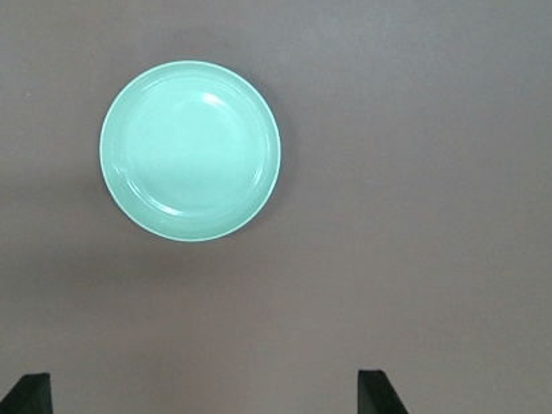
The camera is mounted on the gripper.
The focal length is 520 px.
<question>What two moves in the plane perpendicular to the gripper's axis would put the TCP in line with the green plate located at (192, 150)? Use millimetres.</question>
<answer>Left 38 mm; up 57 mm.</answer>
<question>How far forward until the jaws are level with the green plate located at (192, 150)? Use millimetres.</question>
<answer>434 mm.</answer>
